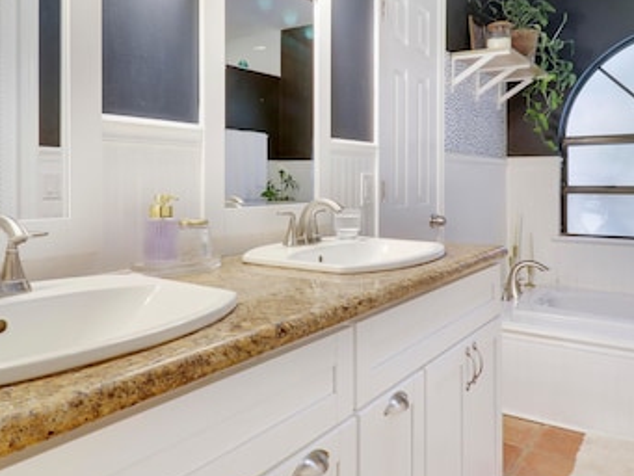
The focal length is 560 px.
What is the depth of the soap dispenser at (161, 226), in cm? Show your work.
Edges: (162, 194), (158, 267)
Physical size ≈ 16.9 cm
Apparent size = √((162 − 158)² + (267 − 194)²) = 73 px
Depth = focal length × physical size / apparent size = 560 × 16.9 / 73 = 129.6 cm
